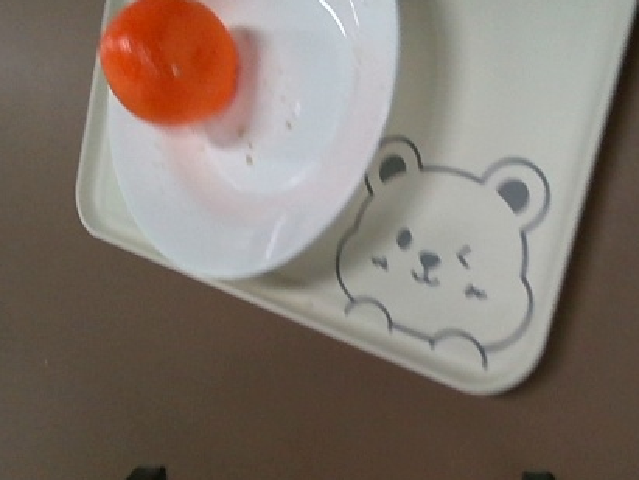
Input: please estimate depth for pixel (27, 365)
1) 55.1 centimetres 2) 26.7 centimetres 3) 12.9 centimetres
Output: 1
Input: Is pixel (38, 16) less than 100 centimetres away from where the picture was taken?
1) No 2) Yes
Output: 2
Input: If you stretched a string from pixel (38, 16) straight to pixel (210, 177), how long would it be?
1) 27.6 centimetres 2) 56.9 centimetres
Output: 1
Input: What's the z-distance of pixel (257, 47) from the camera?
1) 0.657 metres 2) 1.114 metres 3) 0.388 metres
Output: 3
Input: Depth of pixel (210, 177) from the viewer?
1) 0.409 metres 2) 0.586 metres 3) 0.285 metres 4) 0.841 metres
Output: 1
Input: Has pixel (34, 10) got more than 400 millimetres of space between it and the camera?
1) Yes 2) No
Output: 1
